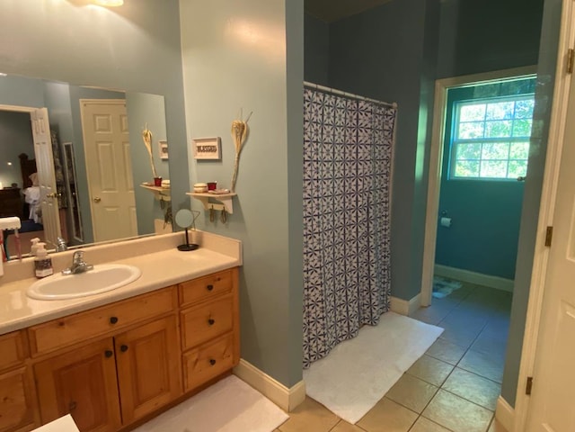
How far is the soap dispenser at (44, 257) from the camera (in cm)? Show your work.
Opposite edges: (42, 242), (43, 277)
Physical size: about 18.8 cm
Size in the image = sqrt((43 - 42)^2 + (277 - 242)^2) = 35 px
Focal length: about 320 px
Distance = focal length * physical size / size in the image = 320 * 18.8 / 35 = 171.9 cm
